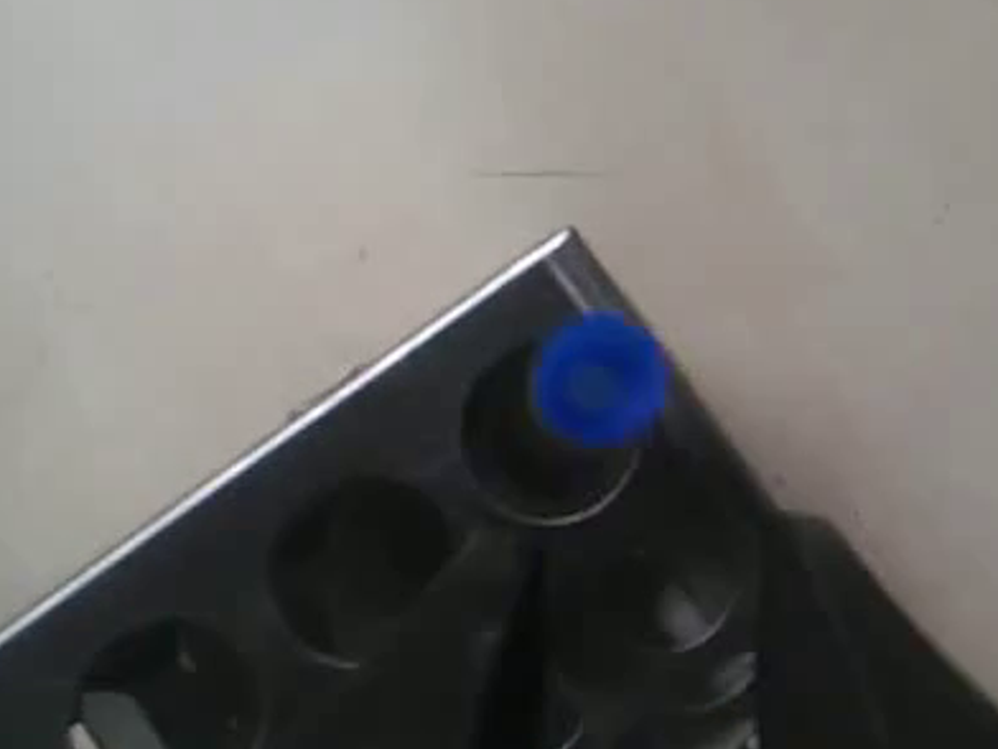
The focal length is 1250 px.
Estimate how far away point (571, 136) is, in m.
0.240
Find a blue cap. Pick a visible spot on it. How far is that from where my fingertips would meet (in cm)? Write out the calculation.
Where the fingertips would meet: at (655, 605), depth ≈ 12.0 cm
Blue cap: at (599, 388), depth ≈ 13.4 cm
Forward = object depth − fingertip depth = 13.4 − 12.0 = 1.4 cm
Right of the fingertips ≈ -0.6 cm
Down from the fingertips ≈ -1.9 cm
Straight-line distance = √(forward² + right² + down²) = √(1.4² + (-0.6)² + (-1.9)²) = 2.4 cm
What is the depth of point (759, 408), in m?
0.233
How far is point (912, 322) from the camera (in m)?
0.236
